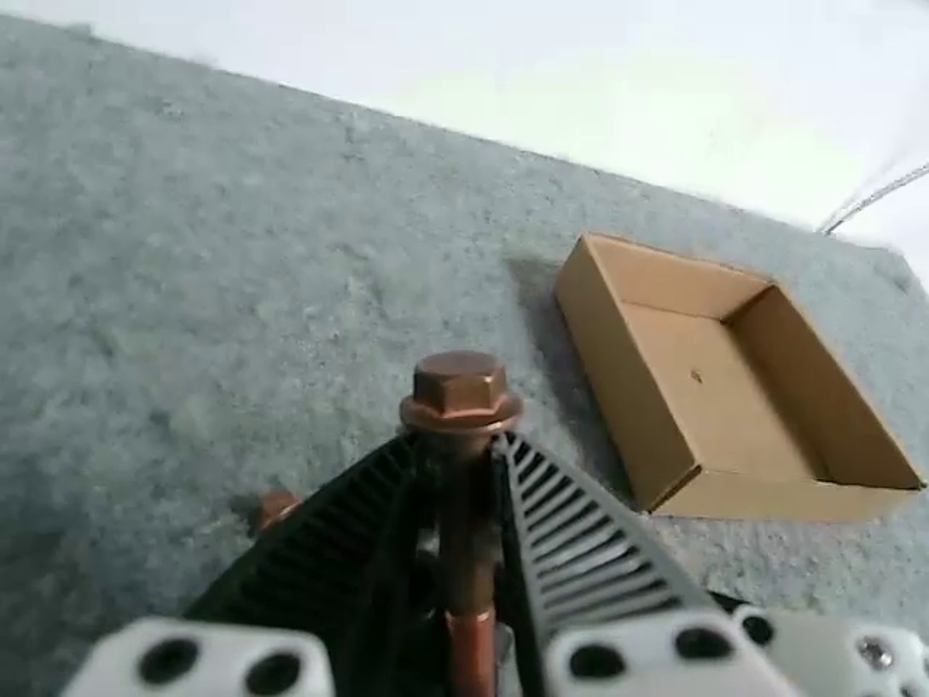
Verify: width of the copper-coloured hex-head bolt @ (462, 398) > 38 mm?
A) Yes B) No
Answer:
B) No
